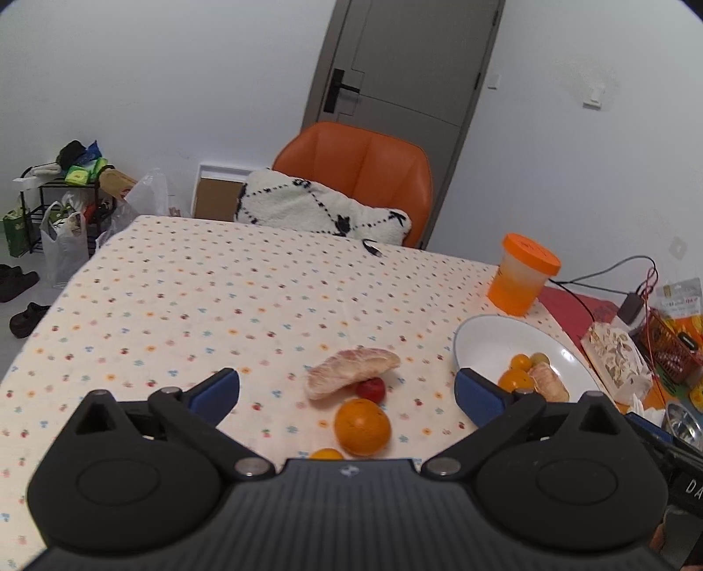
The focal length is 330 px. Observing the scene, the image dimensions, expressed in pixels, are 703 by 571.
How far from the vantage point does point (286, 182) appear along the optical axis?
2.671 ft

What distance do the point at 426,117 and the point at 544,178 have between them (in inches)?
29.44

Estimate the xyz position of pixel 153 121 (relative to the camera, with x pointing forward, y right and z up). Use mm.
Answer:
(1260, -982, 868)

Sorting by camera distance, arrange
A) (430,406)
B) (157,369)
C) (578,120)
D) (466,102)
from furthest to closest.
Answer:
(466,102) → (578,120) → (430,406) → (157,369)

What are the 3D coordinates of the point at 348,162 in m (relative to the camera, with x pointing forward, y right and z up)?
(0.910, -0.001, 0.385)

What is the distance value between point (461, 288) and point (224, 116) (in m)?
1.440

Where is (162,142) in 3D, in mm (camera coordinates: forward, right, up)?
(1337, -947, 767)

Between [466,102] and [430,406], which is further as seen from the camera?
[466,102]

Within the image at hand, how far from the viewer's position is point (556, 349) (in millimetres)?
343

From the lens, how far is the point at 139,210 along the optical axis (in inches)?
49.56

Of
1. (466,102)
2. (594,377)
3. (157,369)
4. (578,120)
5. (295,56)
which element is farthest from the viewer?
(466,102)

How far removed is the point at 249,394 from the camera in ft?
0.781

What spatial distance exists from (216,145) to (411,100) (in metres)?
1.013

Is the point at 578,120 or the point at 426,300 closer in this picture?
the point at 426,300

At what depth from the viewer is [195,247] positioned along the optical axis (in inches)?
15.60

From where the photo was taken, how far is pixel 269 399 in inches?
9.41

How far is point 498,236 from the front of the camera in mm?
1328

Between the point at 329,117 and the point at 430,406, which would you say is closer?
the point at 430,406

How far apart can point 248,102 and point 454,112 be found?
1.071m

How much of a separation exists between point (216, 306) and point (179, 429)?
26.0 centimetres

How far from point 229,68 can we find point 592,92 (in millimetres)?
1553

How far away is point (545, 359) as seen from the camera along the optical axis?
32.8 centimetres

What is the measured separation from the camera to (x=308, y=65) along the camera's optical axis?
4.204 ft
